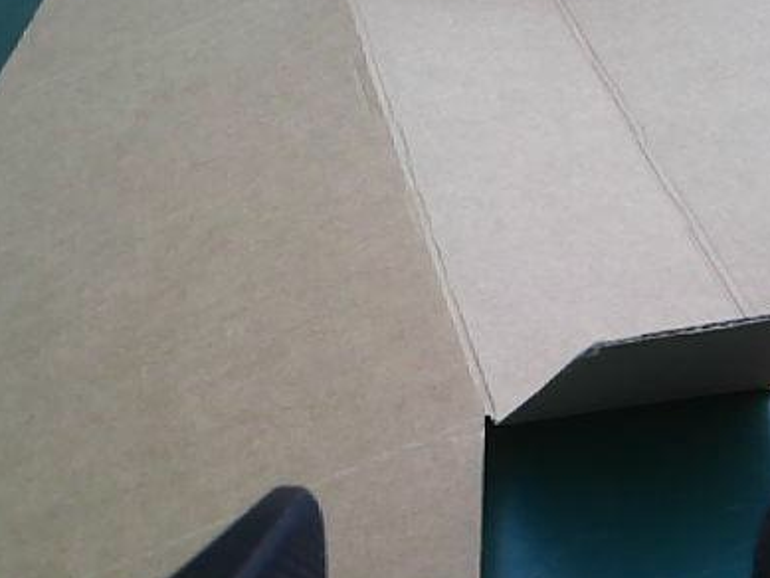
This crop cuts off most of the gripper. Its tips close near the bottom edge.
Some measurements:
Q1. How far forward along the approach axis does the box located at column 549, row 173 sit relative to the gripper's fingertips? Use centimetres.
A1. To be level with the box located at column 549, row 173, the gripper must still advance 28.8 centimeters.

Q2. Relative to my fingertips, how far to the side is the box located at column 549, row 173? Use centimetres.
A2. The off-center distance of the box located at column 549, row 173 from the gripper centerline is 0.7 centimeters right.

